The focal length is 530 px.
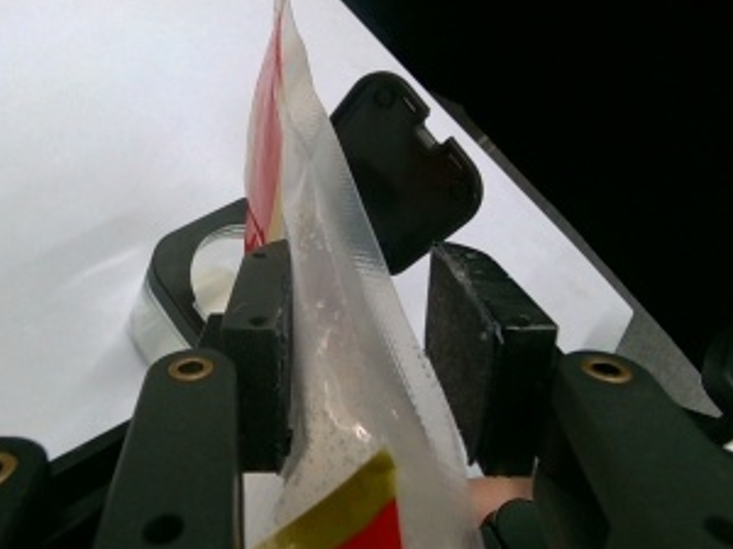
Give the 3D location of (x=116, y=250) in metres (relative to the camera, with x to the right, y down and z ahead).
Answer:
(-0.141, -0.014, 0.285)

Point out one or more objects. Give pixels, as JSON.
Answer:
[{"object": "pouch", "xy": [331, 289]}]

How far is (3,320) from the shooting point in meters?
0.241

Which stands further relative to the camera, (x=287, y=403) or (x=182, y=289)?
(x=182, y=289)

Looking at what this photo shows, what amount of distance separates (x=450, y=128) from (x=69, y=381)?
37.0cm

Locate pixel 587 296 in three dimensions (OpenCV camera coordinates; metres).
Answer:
(0.185, 0.019, 0.469)

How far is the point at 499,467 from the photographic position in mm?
87

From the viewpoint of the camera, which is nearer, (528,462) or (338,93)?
(528,462)

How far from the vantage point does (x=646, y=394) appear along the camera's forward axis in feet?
0.241

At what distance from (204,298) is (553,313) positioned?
12.26 inches

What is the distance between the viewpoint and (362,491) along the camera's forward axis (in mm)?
79

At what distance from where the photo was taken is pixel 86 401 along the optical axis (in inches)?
9.70

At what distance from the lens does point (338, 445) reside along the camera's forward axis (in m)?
0.083

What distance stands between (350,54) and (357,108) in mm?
262

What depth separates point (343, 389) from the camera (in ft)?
0.286

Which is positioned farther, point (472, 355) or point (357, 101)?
point (357, 101)

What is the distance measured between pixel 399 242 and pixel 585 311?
283 mm

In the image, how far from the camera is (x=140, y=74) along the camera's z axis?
0.341m
